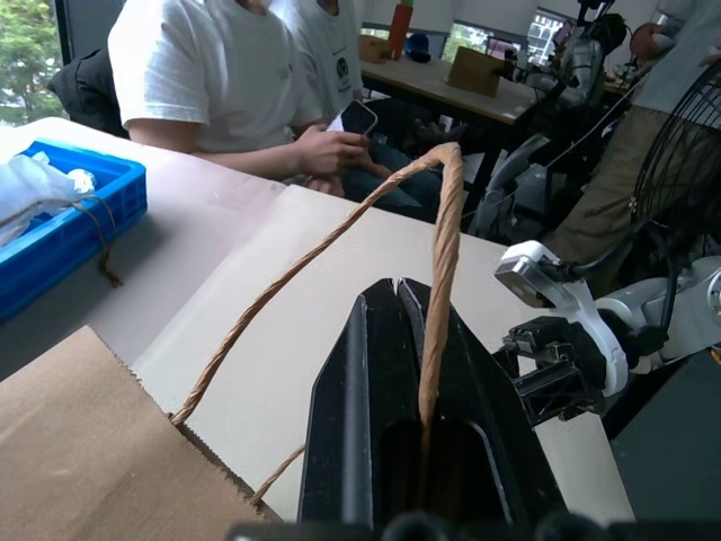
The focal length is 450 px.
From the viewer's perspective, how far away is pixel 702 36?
3.376ft

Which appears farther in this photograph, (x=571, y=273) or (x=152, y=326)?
(x=152, y=326)

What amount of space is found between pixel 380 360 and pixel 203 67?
85.0 cm

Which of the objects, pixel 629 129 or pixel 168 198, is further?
pixel 629 129

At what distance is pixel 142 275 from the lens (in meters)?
0.42

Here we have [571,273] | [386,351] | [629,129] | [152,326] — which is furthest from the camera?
[629,129]

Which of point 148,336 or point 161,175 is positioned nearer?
point 148,336

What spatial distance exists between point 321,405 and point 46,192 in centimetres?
41.8

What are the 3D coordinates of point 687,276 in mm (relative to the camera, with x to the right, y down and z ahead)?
(251, 3, 332)

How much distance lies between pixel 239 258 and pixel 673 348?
39.8cm

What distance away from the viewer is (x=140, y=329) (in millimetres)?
368

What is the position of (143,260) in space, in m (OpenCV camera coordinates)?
(-0.214, -0.012, 0.438)

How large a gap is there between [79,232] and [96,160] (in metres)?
0.13

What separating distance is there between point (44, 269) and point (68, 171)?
0.17 meters

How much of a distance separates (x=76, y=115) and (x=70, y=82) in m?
0.07

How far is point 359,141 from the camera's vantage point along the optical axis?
2.595 ft

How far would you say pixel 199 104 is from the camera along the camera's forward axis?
0.77m

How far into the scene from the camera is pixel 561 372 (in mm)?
259

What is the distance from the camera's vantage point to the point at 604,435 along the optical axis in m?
0.36

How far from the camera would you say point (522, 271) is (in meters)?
0.28

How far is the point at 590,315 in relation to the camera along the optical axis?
0.28 m

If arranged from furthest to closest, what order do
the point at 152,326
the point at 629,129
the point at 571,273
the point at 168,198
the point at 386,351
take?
the point at 629,129 > the point at 168,198 > the point at 152,326 > the point at 571,273 > the point at 386,351

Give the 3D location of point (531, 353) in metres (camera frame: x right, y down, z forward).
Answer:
(0.111, 0.052, 0.283)
